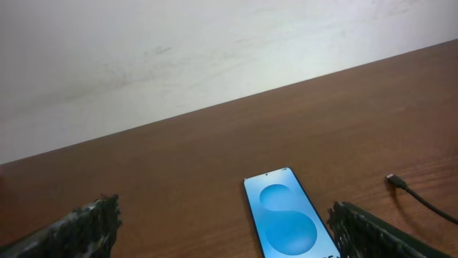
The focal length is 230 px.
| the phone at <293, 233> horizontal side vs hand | Right. |
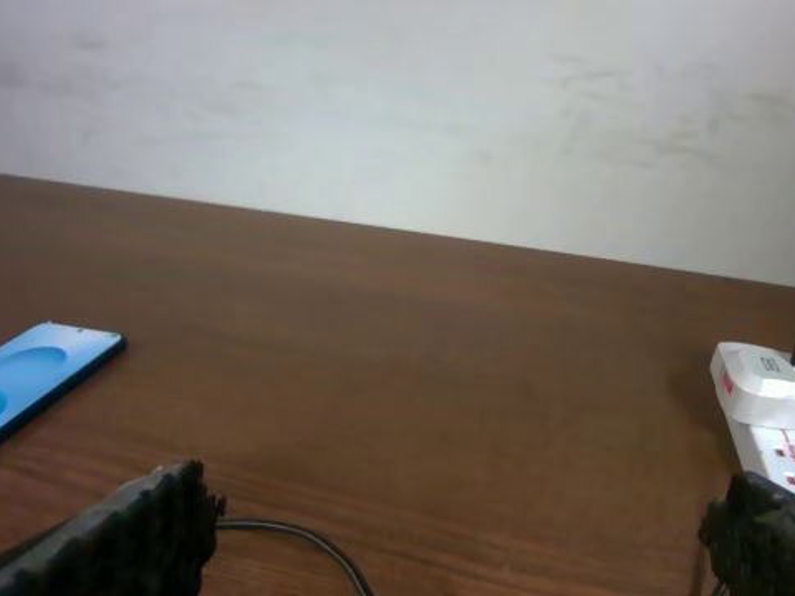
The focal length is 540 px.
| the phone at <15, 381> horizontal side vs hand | Left. |
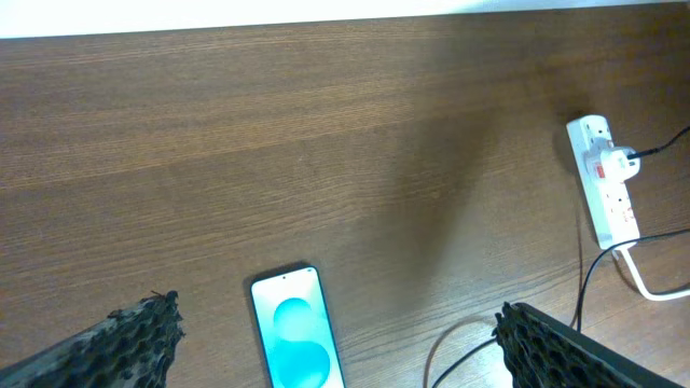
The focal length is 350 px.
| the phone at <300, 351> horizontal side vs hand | Left. |
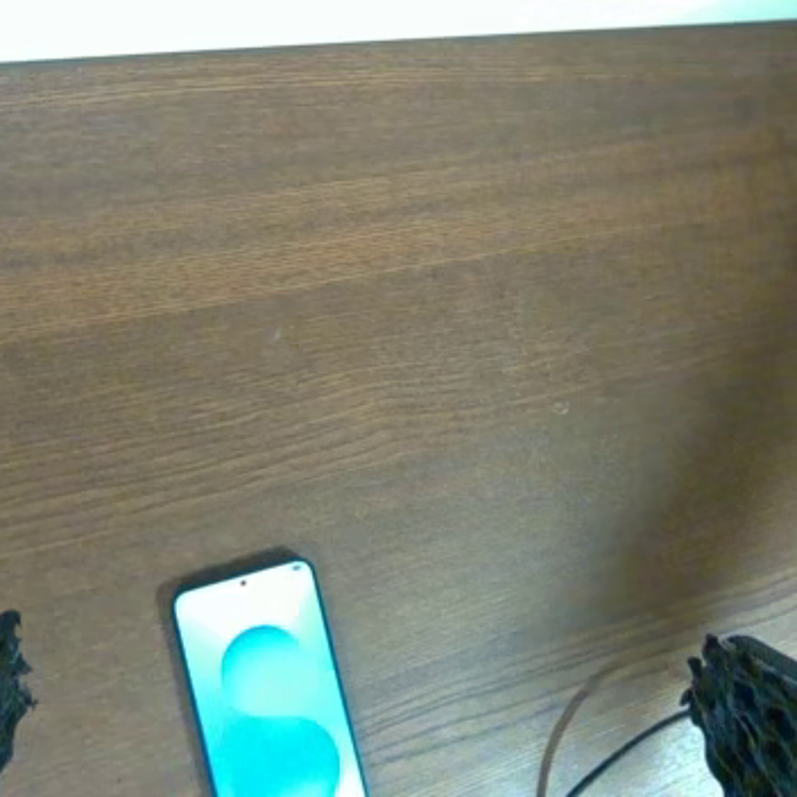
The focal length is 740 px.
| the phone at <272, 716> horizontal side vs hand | Left. |
